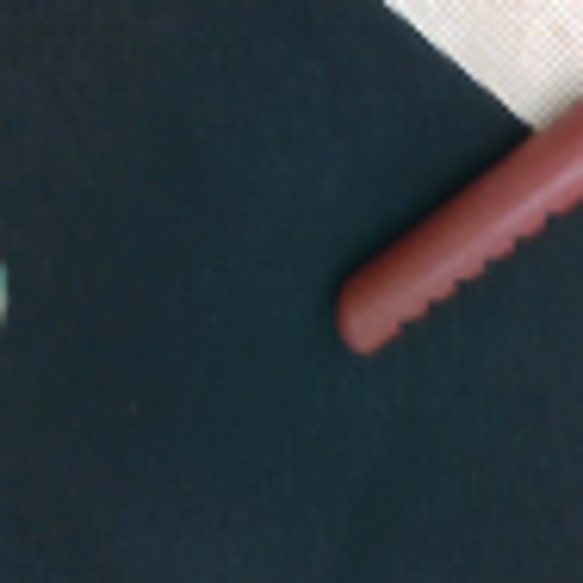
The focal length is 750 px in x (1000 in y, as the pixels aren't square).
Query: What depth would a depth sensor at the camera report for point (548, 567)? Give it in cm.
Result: 29
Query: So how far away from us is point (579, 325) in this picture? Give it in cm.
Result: 25
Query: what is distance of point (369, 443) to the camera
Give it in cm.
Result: 27
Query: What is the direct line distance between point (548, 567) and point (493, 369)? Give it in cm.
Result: 7
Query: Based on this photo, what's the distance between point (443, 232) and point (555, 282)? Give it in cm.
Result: 4
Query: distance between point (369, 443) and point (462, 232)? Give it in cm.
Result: 7
